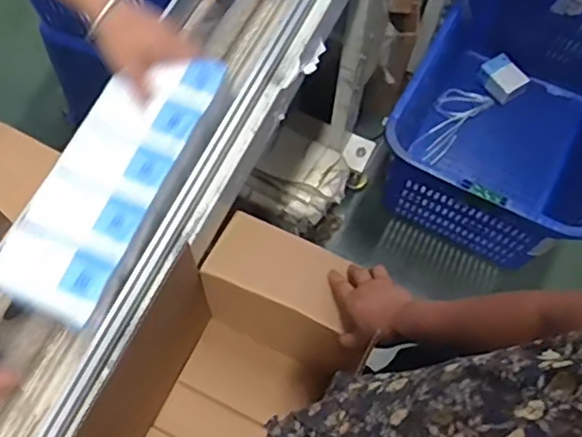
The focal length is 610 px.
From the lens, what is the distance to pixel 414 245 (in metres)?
1.720

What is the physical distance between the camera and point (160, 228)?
67.6 cm

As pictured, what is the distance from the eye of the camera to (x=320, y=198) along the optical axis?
1495mm

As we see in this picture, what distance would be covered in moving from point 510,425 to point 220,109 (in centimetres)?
50.9

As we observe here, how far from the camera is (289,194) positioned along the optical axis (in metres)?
1.499

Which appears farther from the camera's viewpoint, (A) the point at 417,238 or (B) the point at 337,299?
(A) the point at 417,238

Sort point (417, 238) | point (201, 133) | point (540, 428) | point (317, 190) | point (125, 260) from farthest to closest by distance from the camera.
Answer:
1. point (417, 238)
2. point (317, 190)
3. point (201, 133)
4. point (125, 260)
5. point (540, 428)

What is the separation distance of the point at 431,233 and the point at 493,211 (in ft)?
1.045

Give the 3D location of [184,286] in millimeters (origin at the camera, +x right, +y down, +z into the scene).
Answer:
(-181, 116, 1021)

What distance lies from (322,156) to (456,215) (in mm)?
372

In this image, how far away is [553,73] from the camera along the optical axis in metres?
1.894

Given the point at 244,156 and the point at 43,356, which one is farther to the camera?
the point at 244,156

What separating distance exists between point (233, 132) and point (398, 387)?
0.437m

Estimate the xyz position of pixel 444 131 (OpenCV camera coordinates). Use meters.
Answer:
(0.456, -0.257, 1.843)

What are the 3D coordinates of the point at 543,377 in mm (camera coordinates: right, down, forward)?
(119, 75, 294)

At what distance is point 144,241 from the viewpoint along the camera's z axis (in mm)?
639

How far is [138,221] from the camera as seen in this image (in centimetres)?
62.7

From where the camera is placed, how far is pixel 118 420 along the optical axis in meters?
0.952

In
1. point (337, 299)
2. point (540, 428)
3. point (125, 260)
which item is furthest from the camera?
point (337, 299)

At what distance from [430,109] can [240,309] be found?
109.9cm

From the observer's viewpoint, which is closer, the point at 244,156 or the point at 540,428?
the point at 540,428

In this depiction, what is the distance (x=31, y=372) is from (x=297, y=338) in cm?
48.5

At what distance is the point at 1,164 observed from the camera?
30.46 inches
